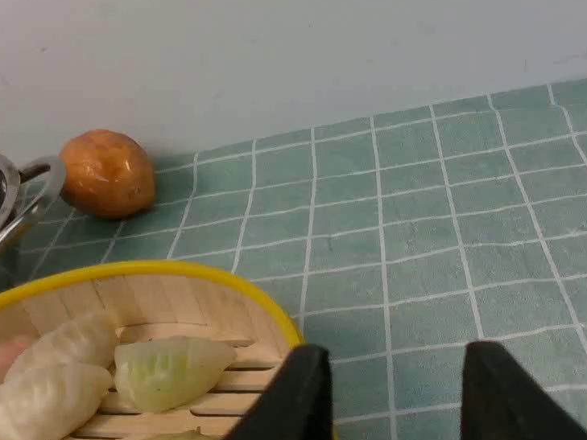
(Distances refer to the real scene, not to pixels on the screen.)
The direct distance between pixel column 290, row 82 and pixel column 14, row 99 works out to 0.212 m.
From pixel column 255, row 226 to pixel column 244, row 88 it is 0.131 m.
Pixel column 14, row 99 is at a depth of 0.591 m.
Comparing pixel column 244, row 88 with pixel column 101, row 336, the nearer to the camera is pixel column 101, row 336.
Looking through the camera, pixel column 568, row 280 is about 0.386 m away.
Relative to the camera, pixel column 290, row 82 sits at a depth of 0.578 m.
